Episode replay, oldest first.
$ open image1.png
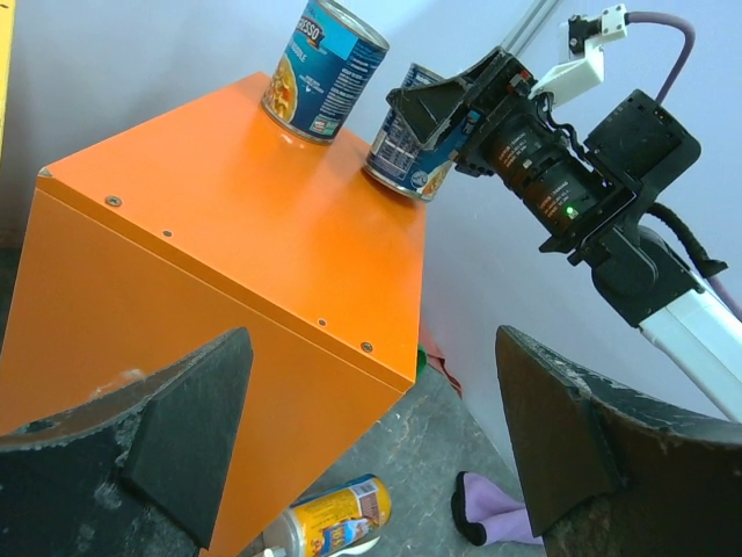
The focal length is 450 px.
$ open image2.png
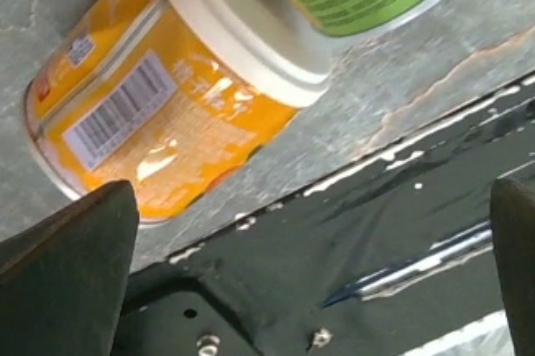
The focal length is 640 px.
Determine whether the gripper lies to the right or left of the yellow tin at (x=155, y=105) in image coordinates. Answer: right
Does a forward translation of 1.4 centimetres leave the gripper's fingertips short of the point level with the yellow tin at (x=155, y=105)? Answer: yep
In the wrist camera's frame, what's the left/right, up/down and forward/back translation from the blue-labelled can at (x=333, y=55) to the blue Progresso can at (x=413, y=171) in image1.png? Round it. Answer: right 7 centimetres, down 9 centimetres, forward 4 centimetres
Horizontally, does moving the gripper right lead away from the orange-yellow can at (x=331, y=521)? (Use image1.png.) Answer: yep
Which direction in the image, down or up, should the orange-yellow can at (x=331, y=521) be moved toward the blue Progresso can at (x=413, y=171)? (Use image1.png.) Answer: up
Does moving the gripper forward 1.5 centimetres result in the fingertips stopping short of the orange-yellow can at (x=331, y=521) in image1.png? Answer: yep
